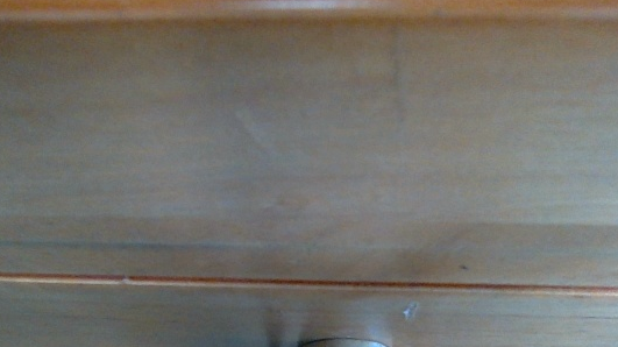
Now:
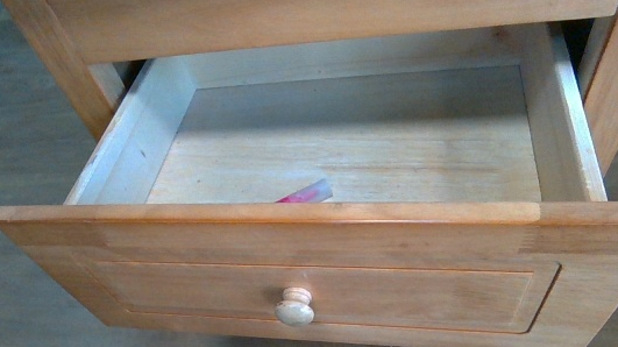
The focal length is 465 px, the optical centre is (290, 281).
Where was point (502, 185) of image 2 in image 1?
out of view
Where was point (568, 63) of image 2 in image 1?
out of view
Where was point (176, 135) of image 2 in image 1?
out of view
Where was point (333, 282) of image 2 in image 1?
out of view
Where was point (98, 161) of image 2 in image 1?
out of view
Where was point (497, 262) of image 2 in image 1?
out of view
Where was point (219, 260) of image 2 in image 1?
out of view
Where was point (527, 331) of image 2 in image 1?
out of view
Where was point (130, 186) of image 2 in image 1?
out of view
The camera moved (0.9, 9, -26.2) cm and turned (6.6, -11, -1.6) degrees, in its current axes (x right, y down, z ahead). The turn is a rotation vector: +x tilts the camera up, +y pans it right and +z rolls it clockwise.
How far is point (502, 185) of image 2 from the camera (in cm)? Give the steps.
Match in image 1: out of view, so can't triangulate
Estimated depth ≈ 35.8 cm
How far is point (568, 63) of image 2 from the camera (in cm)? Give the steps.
Match in image 1: out of view, so can't triangulate
Estimated depth ≈ 31.1 cm
